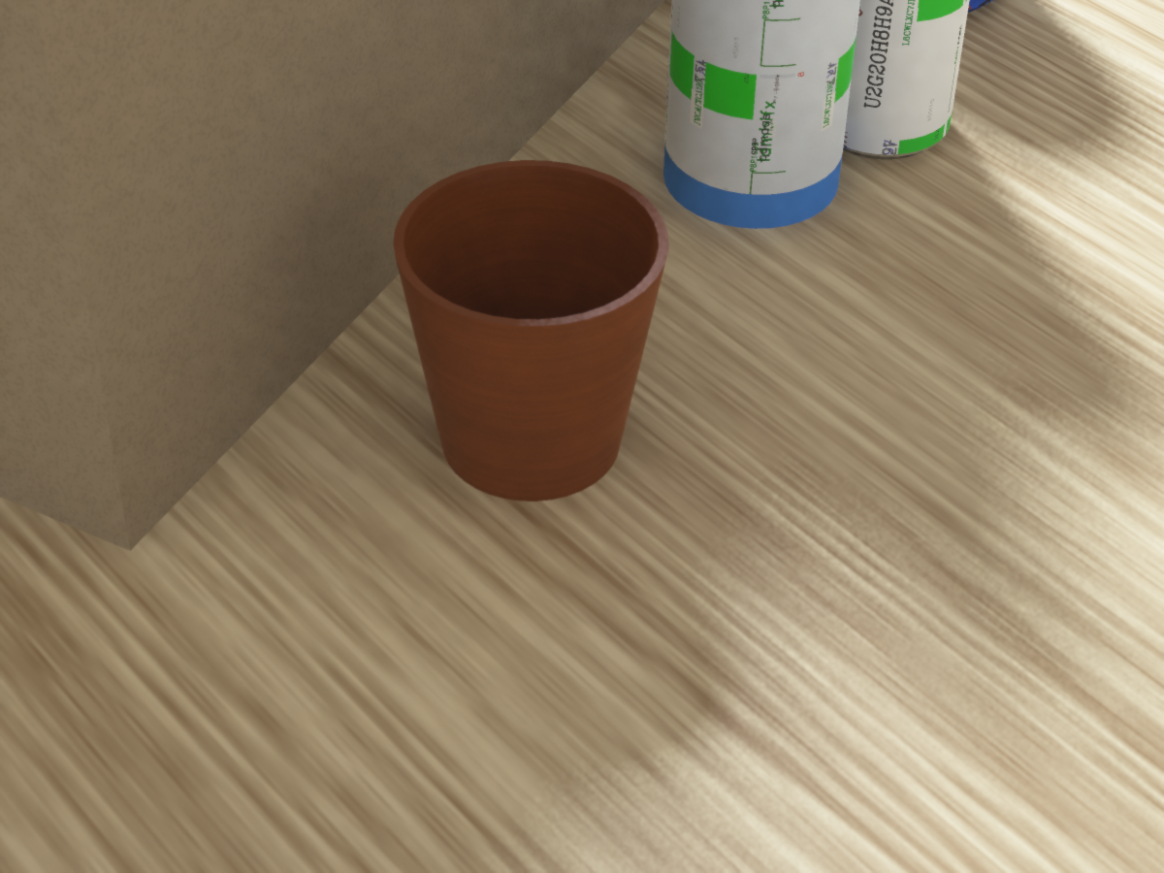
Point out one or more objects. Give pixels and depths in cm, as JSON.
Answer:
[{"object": "cup", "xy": [531, 263], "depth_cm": 68.9}]

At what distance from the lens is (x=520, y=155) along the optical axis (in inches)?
32.02

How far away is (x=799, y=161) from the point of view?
30.16 inches

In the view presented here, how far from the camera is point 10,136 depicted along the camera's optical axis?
1.856 feet

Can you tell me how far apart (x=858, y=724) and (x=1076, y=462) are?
0.443 ft

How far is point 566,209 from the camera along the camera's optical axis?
677 millimetres

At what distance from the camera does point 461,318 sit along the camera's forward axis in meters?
0.618

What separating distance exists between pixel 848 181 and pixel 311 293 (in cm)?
21.5

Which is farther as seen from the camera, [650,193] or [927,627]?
[650,193]

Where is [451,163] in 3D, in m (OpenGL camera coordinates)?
(-0.046, 0.096, -0.768)

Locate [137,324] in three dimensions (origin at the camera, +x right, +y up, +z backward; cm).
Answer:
(-12.6, 3.2, -61.9)

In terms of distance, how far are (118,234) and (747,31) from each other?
0.239 m

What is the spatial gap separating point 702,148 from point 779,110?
0.033 m

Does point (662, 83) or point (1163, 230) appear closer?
point (1163, 230)

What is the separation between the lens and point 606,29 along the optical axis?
853 mm

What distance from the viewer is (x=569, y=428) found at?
65.1cm

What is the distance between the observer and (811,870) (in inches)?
22.55

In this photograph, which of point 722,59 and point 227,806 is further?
point 722,59
